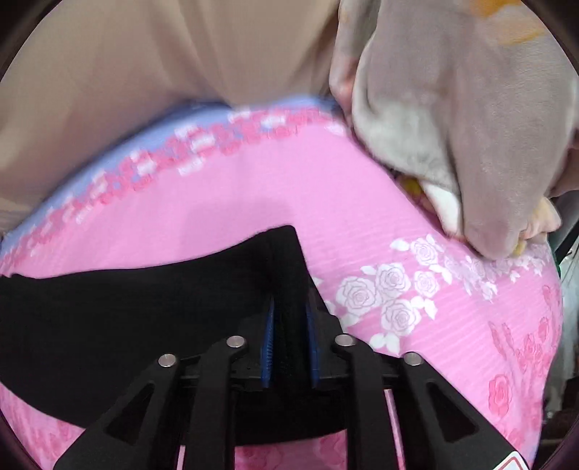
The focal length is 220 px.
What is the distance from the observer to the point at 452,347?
3.35 inches

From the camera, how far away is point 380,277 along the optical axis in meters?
0.113

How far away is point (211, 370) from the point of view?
57mm

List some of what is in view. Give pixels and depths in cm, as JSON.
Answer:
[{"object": "grey plush blanket", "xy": [456, 119], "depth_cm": 13.7}, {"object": "pants", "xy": [152, 310], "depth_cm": 11.0}]

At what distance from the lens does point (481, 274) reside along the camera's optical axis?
0.368 feet

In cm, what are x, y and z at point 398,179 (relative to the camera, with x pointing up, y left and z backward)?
(5.4, -9.1, -16.8)

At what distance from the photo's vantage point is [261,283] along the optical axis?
0.117m

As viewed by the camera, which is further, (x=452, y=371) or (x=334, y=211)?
(x=334, y=211)

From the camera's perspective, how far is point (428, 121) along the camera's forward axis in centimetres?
16.0

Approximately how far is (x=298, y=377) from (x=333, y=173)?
0.471ft

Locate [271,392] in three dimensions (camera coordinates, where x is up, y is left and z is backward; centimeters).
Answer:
(-6.5, 0.9, -8.2)

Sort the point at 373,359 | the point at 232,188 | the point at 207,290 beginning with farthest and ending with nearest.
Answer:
the point at 232,188 → the point at 207,290 → the point at 373,359

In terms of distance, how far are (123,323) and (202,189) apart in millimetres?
120

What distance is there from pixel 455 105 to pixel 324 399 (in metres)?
0.236

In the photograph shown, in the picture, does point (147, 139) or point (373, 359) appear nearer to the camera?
point (373, 359)

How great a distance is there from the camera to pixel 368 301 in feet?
0.345

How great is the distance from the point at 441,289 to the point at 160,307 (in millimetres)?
164

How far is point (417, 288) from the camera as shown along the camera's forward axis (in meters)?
0.108
